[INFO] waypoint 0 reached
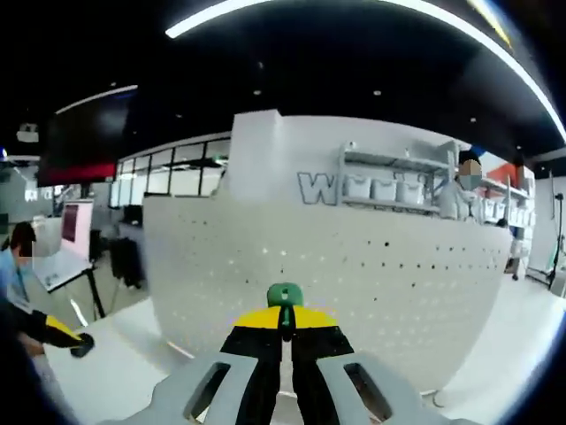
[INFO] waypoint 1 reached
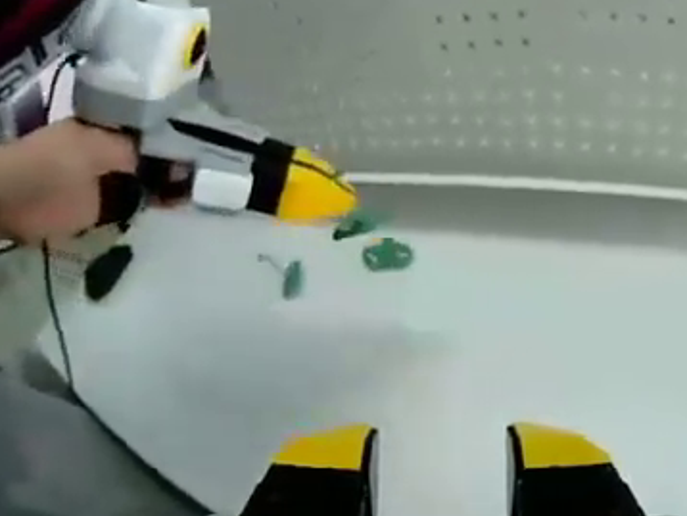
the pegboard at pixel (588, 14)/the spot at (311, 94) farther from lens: the spot at (311, 94)
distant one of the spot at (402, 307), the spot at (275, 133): the spot at (275, 133)
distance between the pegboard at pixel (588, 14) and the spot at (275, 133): 39.5 cm
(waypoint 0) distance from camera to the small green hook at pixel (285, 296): 11.7 cm
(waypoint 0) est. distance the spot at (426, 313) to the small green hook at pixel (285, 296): 23.5 cm
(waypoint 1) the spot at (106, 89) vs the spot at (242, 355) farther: the spot at (242, 355)
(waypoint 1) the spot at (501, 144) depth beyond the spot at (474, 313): 8.0 cm
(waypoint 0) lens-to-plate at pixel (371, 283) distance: 21.2 cm
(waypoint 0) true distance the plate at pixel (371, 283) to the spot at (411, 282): 5.8 cm
